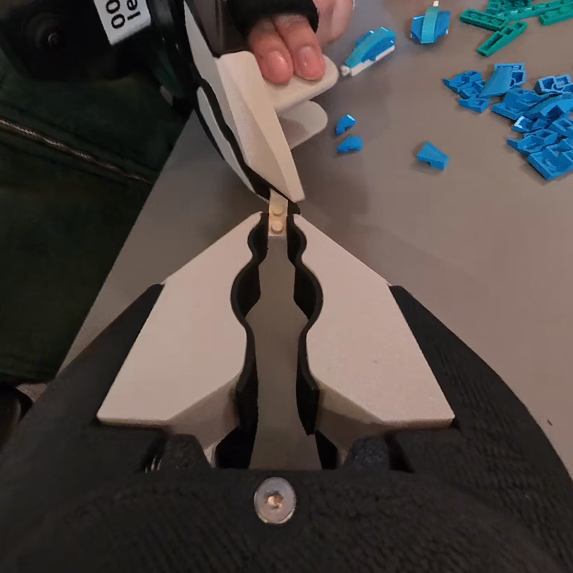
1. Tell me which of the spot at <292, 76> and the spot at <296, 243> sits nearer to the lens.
the spot at <296, 243>
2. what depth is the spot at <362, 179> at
around 21.6 centimeters
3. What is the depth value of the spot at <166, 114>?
around 31.5 centimeters
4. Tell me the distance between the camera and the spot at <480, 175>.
around 19.3 centimeters
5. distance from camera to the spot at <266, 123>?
around 13.8 centimeters
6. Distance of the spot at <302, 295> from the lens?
around 10.8 centimeters
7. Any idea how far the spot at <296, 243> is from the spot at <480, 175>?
around 13.4 centimeters
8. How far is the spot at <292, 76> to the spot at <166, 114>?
around 20.7 centimeters
